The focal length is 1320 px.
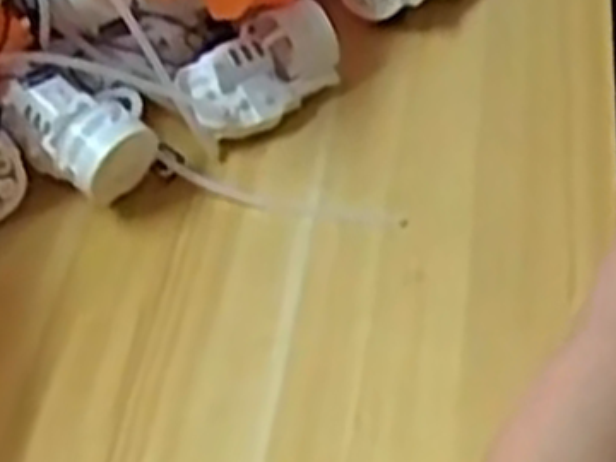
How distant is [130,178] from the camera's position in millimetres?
516

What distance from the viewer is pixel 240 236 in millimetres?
501

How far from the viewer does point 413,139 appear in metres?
0.53

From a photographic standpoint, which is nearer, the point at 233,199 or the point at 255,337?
the point at 255,337

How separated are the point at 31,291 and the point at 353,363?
0.13 m

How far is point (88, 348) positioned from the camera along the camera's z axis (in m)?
0.47

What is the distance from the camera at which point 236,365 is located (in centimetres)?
45.3

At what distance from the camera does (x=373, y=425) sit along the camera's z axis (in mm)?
426

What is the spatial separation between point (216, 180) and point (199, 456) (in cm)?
13.4

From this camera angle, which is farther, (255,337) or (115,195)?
(115,195)

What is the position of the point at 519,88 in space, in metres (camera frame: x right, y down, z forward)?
(0.088, -0.060, 0.550)

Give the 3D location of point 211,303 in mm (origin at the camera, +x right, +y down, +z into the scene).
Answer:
(-35, 26, 478)

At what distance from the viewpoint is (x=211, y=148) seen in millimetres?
532

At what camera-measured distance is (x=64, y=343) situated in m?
0.47

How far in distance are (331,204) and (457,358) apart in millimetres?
91

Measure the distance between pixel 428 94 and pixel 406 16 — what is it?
0.05 m

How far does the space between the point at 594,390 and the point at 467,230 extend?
190 millimetres

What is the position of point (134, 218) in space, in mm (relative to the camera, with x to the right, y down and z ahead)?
(-68, -5, 518)

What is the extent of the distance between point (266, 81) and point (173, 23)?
0.05 m

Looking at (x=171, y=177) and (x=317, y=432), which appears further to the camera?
(x=171, y=177)

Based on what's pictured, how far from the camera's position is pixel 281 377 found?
1.461ft
